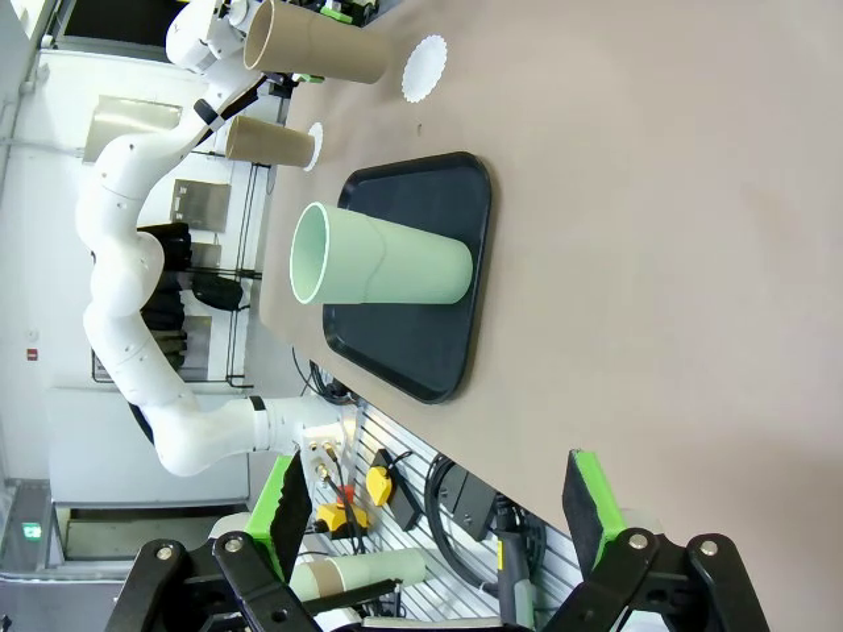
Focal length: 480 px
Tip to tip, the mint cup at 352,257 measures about 17.0cm.
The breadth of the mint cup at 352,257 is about 7.2cm.
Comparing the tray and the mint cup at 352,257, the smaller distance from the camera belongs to the mint cup.
